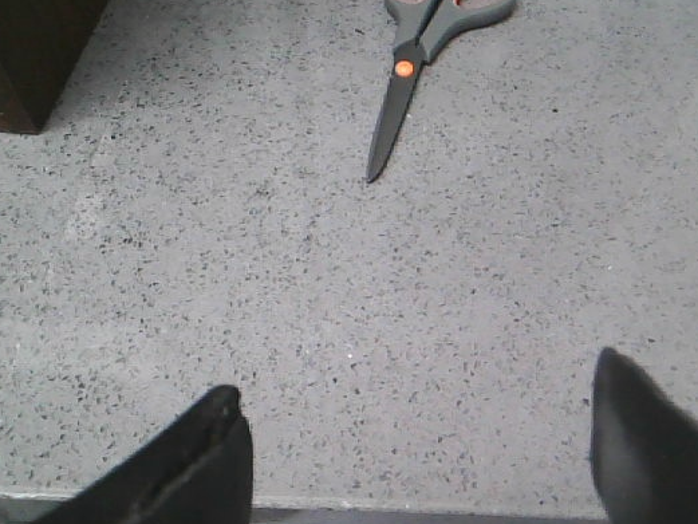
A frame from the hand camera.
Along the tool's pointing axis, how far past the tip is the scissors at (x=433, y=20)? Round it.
Projected onto the approach axis, the distance from the fingertips to the scissors at (x=433, y=20) comes to 13in.
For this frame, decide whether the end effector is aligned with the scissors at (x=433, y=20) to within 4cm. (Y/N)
N
